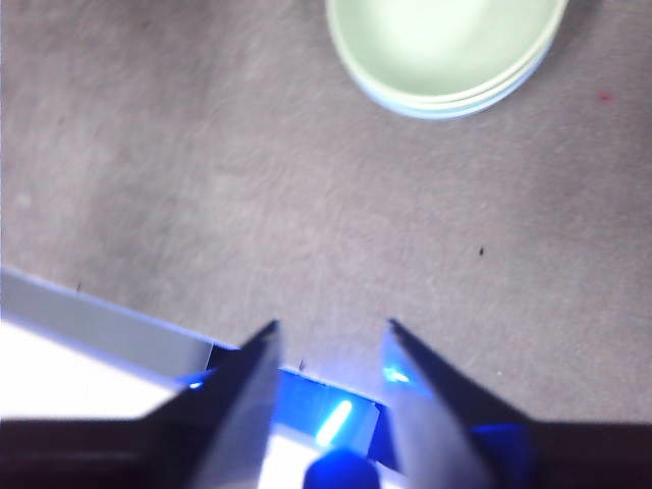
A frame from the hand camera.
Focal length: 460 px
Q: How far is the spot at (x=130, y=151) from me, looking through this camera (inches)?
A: I'd say 16.2 in.
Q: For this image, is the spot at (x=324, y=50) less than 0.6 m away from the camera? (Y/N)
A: Y
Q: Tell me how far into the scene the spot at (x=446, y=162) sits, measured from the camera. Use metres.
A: I'd say 0.341 m.
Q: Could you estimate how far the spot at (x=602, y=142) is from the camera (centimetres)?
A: 31.5 cm from the camera.
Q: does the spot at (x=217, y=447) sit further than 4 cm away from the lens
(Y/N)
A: Y
